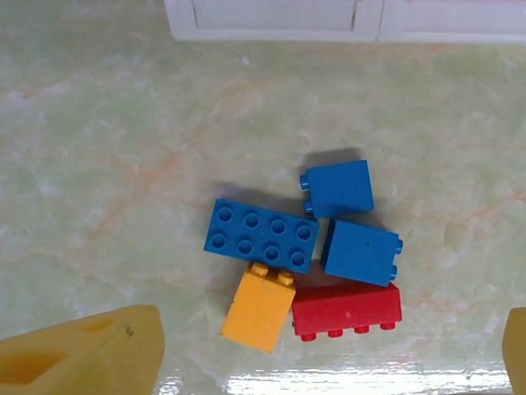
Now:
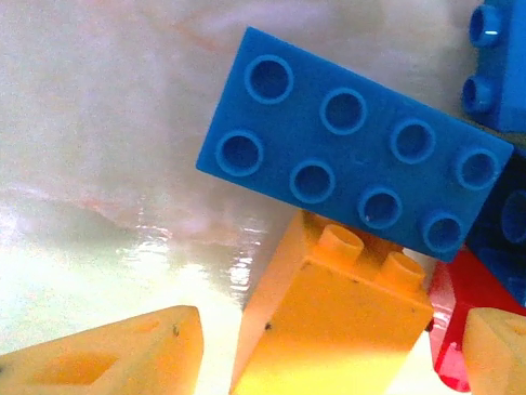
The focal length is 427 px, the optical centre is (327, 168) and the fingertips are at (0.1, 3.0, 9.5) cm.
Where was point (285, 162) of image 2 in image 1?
[234, 242]
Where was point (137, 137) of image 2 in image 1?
[180, 246]
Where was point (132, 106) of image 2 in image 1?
[178, 234]
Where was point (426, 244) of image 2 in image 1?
[292, 265]
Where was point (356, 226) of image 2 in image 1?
[265, 262]
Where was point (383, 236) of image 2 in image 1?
[275, 264]
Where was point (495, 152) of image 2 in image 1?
[310, 226]
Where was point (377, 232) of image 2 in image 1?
[272, 263]
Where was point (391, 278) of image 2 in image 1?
[278, 280]
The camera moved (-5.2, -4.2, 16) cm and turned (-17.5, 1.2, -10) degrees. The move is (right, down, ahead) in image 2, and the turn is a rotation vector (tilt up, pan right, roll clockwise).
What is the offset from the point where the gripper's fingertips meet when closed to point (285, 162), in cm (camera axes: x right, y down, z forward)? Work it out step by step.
Same point in image 1: (234, 242)
Lens distortion: small
Without the rotation = (234, 242) rotated by (17.5, -1.2, 10) degrees = (225, 93)
Shift in y = 93 − 162 = -69 px
Pixels from centre = 93 − 168 = -75 px
Depth = (focal length × move down − pixels from centre × move ahead) / shift = (427 × (-4.2) − (-75) × 16) / (-69) = (-1793.4 − (-1200)) / (-69) = -593.4 / (-69) = 8.6 cm
Right of the camera = (x − centre x) × depth / focal length = (285 − 327) × 8.6 / 427 = -0.8 cm
Down from the camera = (y − centre y) × depth / focal length = (162 − 168) × 8.6 / 427 = -0.1 cm
From the fingertips = (right, down, depth) − fingertips = (-0.8, -0.1, 8.6) − (0.1, 3.0, 9.5) = (-0.9, -3.1, -0.9) cm
Between the fingers? no
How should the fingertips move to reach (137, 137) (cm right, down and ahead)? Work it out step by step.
Same point in image 1: (180, 246)
Lens distortion: small
Without the rotation = (180, 246) rotated by (17.5, -1.2, 10) degrees = (170, 87)
Shift in y = 87 − 137 = -50 px
Pixels from centre = 87 − 168 = -81 px
Depth = (focal length × move down − pixels from centre × move ahead) / shift = (427 × (-4.2) − (-81) × 16) / (-50) = (-1793.4 − (-1296)) / (-50) = -497.4 / (-50) = 9.9 cm
Right of the camera = (x − centre x) × depth / focal length = (137 − 327) × 9.9 / 427 = -4.4 cm
Down from the camera = (y − centre y) × depth / focal length = (137 − 168) × 9.9 / 427 = -0.7 cm
From the fingertips = (right, down, depth) − fingertips = (-4.4, -0.7, 9.9) − (0.1, 3.0, 9.5) = (-4.5, -3.7, 0.4) cm
Between the fingers? no
